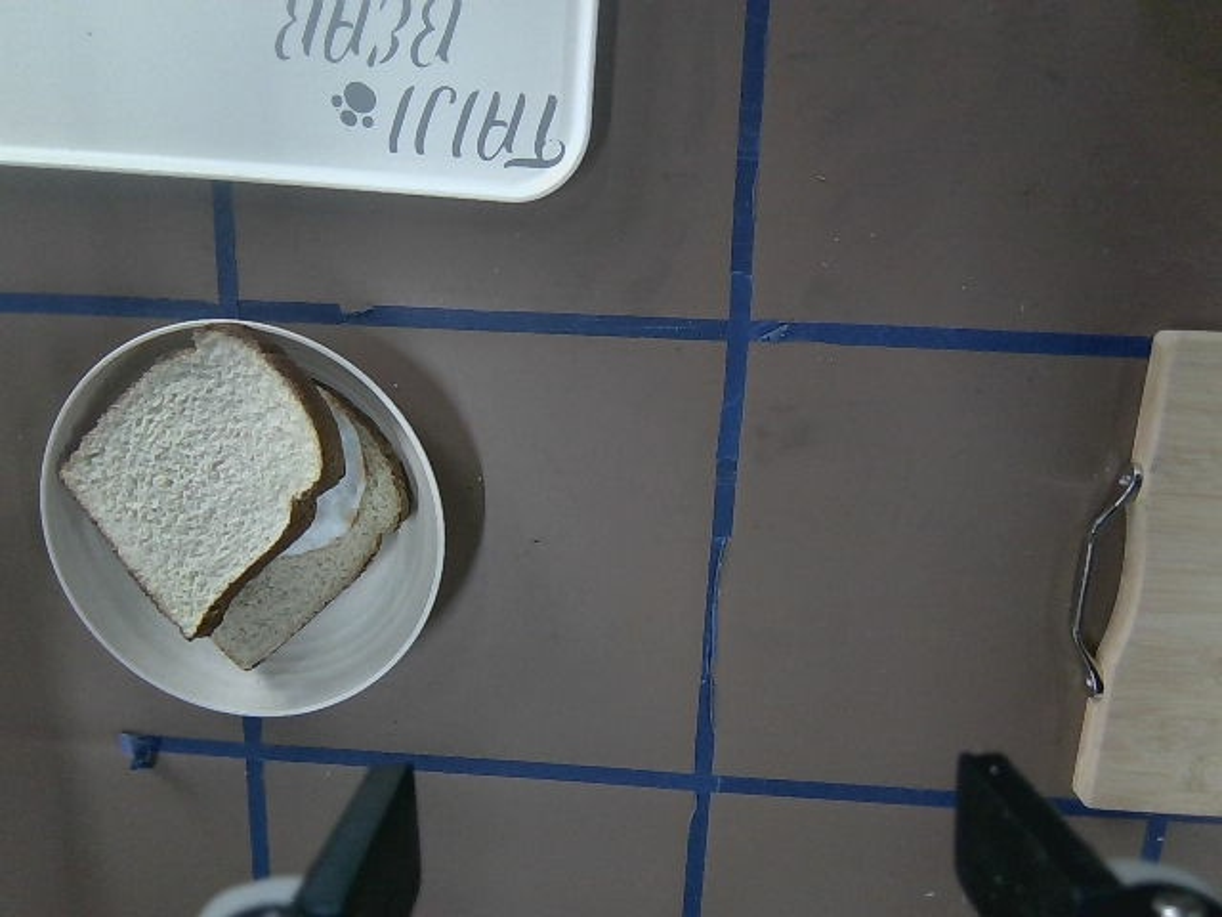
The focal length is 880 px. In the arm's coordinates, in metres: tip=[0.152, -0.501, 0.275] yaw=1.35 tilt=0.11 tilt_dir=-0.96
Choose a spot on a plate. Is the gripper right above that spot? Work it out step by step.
Plate: pixel (367, 629)
Going straight down, the gripper lands at: (680, 480)
Error right in the image ≈ -0.161 m
Error up in the image ≈ -0.076 m
Image right, in the arm's axes = (cos(yaw), sin(yaw)) = (cos(1.35), sin(1.35)) = (0.219, 0.976)
Image up, in the arm's axes = (-sin(yaw), cos(yaw)) = (-0.976, 0.219)
Move = error right × image right + error up × image up = -0.161 × (0.219, 0.976) + (-0.076) × (-0.976, 0.219) = (0.039, -0.174) m
Target = tip + move = (0.152, -0.501) + (0.039, -0.174) = (0.191, -0.675) m
Length of the move = √(0.039² + (-0.174)²) = 0.178 m
Lined up (within 0.02 m)? 0.178 ≥ 0.02, so no
